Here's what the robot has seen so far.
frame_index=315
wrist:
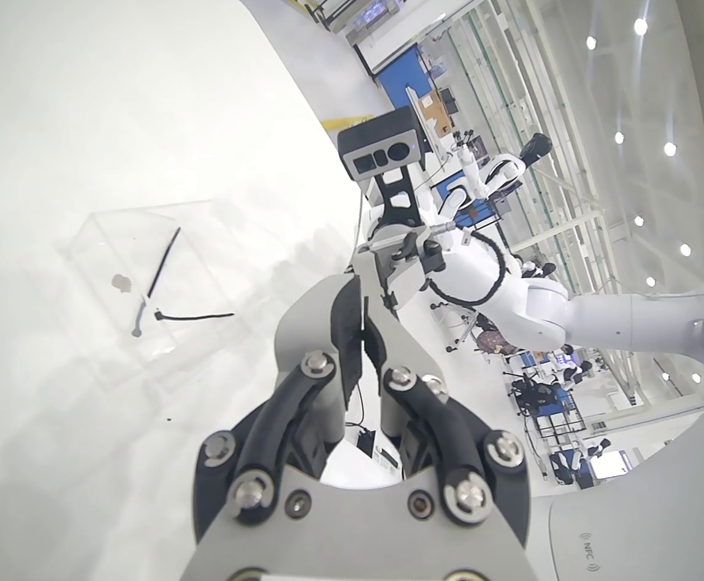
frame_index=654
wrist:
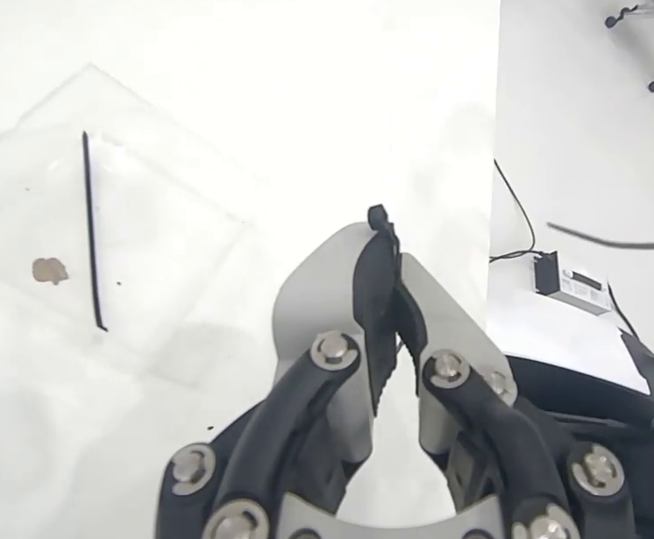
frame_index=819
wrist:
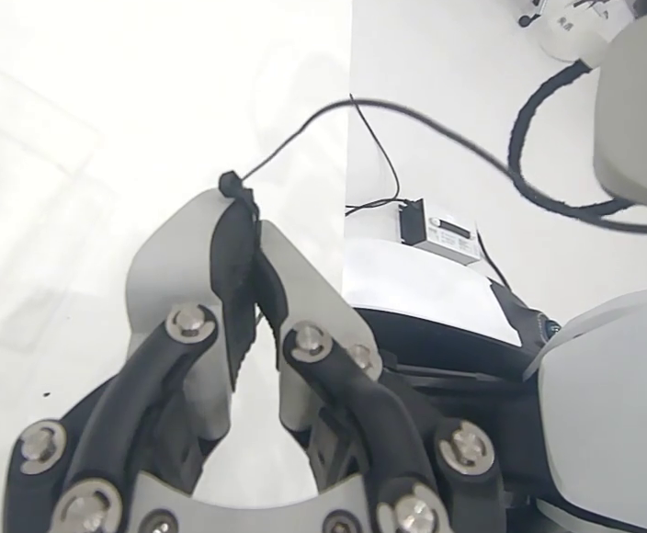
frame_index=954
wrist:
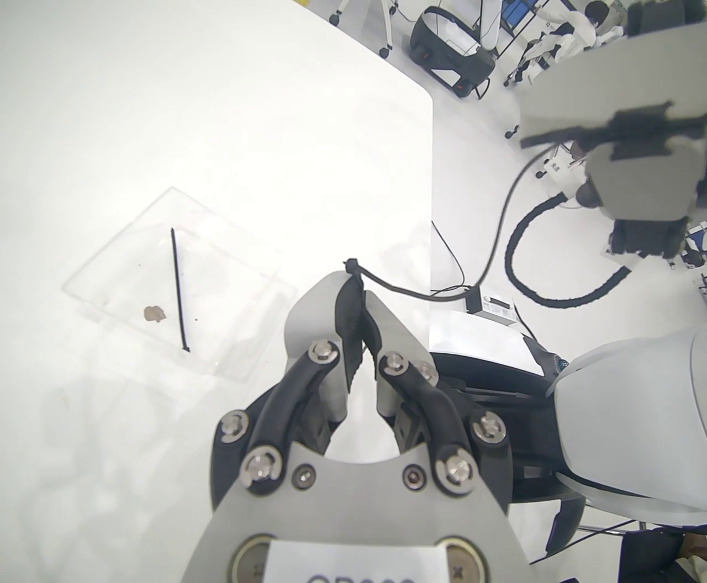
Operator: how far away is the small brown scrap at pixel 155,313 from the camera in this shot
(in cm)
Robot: 18.2 centimetres.
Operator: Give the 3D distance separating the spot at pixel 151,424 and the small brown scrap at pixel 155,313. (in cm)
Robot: My estimate is 7.4 centimetres.
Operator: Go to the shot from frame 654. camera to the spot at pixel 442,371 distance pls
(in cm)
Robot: 8.6 centimetres or so.
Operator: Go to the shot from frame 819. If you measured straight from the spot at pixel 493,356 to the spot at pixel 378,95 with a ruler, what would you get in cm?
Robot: Just about 101.8 centimetres.
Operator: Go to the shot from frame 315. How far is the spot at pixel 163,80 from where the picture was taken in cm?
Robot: Somewhere near 30.5 centimetres.
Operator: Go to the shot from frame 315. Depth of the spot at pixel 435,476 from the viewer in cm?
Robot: Somewhere near 6.4 centimetres.
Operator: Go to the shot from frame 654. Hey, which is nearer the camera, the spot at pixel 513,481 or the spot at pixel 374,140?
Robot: The spot at pixel 513,481.
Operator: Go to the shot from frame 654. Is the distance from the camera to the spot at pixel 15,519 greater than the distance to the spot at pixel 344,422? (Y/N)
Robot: Y.
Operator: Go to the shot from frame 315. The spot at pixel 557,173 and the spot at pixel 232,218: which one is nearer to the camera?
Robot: Should be the spot at pixel 232,218.
